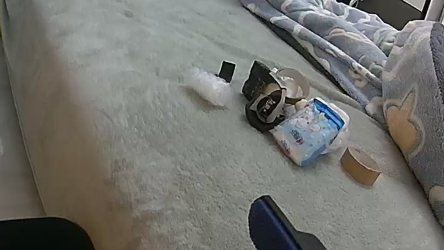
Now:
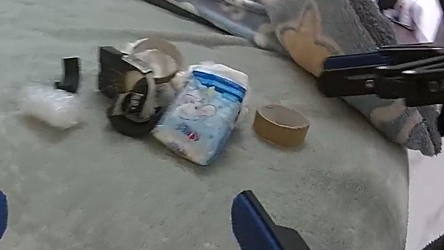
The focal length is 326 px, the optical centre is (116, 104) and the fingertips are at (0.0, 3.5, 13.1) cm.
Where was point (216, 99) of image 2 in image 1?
[322, 122]
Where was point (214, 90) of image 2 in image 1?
[324, 115]
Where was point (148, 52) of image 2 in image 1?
[286, 79]
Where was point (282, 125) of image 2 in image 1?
[361, 163]
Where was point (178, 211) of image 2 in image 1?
[271, 183]
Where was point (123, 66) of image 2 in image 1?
[267, 79]
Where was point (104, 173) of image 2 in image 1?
[231, 142]
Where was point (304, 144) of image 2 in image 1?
[371, 186]
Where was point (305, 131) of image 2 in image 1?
[375, 176]
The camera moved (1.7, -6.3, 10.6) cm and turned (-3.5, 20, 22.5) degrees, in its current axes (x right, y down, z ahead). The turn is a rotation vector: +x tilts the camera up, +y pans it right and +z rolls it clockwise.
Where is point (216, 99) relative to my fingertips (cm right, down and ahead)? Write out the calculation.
Same point in image 1: (322, 122)
Lens distortion: too large to triangulate
Depth by eye ≈ 26.2 cm
Right of the camera ≈ 8.3 cm
Down from the camera ≈ -0.4 cm
From the fingertips = (right, down, depth) − fingertips = (8.3, -0.4, 26.2) − (0.0, 3.5, 13.1) = (8.3, -3.9, 13.1) cm
Is that point where the fingertips would close? no
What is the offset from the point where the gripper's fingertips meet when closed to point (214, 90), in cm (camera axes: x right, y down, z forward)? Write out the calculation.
Same point in image 1: (324, 115)
Lens distortion: too large to triangulate
Depth by eye ≈ 26.5 cm
Right of the camera ≈ 8.2 cm
Down from the camera ≈ -1.2 cm
From the fingertips = (right, down, depth) − fingertips = (8.2, -1.2, 26.5) − (0.0, 3.5, 13.1) = (8.2, -4.7, 13.4) cm
Is that point where the fingertips would close? no
